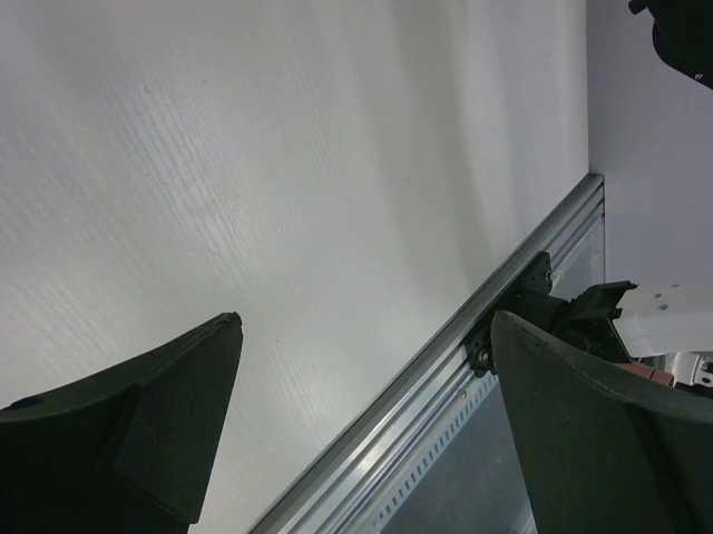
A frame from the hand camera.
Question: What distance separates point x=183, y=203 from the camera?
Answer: Roughly 0.257 m.

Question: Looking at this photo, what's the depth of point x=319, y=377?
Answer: Roughly 0.365 m.

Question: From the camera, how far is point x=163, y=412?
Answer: Roughly 0.093 m.

